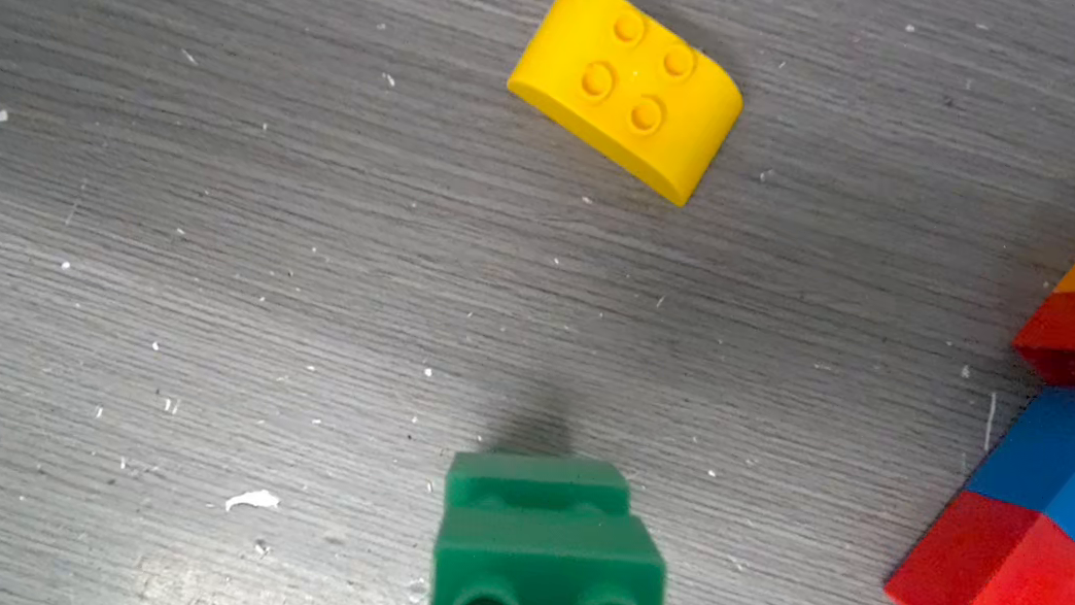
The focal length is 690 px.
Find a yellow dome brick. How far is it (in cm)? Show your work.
Location: (624, 87)
Edges: (540, 26), (718, 149)
Size in pixels = sqrt((718 - 540)**2 + (149 - 26)**2) = 216 px
Actual size ~ 5.8 cm
Depth = focal length * actual size / size in pixels = 690 * 5.8 / 216 = 18.5 cm
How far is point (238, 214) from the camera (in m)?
0.210
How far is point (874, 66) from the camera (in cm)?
20.5
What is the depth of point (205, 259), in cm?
21.0
